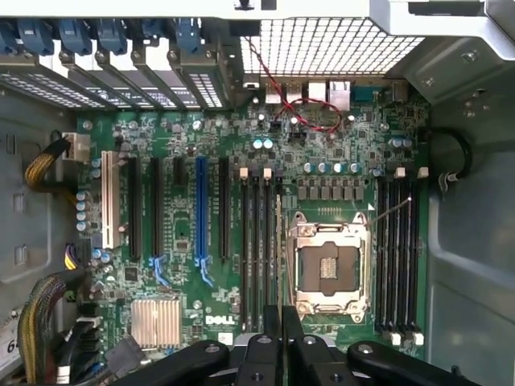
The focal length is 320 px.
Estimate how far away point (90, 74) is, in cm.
19.9
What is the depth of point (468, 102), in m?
0.227
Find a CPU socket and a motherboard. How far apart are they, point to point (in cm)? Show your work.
CPU socket: at (330, 252), depth ≈ 29.1 cm
Motherboard: at (215, 216), depth ≈ 29.2 cm
Gap across the image ≈ 11.1 cm
Depth gap = 29.2 - 29.1 = 0.1 cm
Straight-line distance = √(gap across the image² + depth gap²) = √(11.1² + 0.1²) = 11.1 cm
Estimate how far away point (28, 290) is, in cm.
24.1
